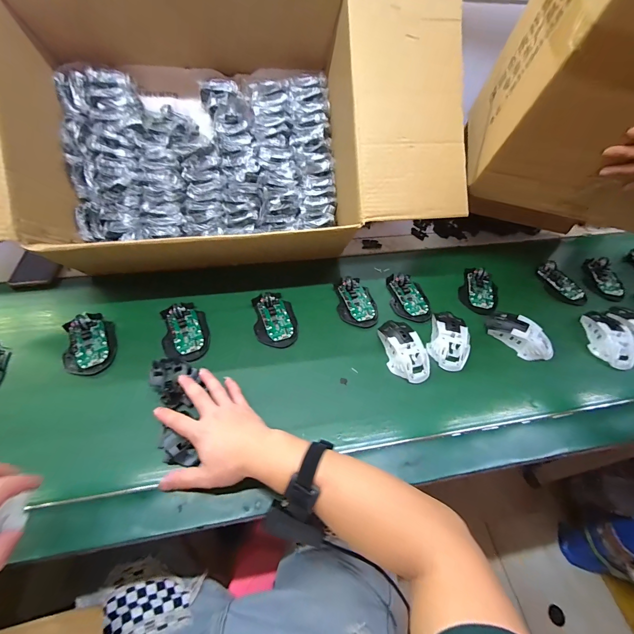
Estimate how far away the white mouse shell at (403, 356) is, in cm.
52.3
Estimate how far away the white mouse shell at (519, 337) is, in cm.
55.4
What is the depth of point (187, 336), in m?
0.525
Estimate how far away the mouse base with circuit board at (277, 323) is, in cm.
56.3
